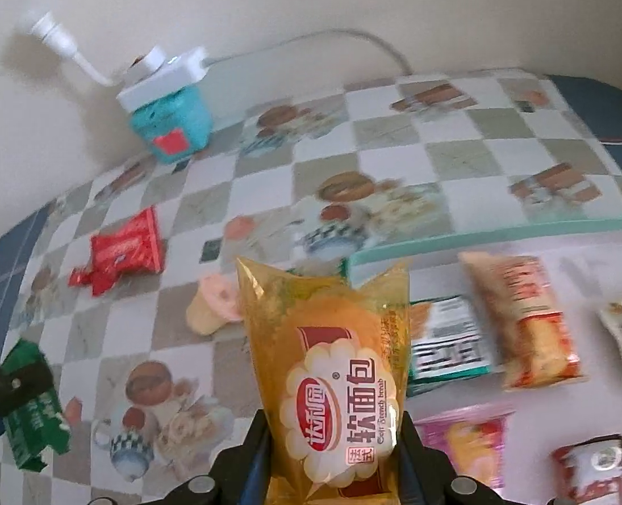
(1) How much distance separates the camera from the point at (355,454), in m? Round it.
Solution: It's 0.08 m away.
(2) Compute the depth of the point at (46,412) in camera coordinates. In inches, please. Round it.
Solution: About 5 in.
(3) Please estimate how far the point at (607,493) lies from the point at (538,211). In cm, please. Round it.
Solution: Around 22 cm.
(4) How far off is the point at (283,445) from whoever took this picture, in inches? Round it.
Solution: Approximately 3 in.
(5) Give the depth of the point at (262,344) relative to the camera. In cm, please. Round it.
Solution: That's 10 cm.
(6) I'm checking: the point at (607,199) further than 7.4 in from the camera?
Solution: Yep.
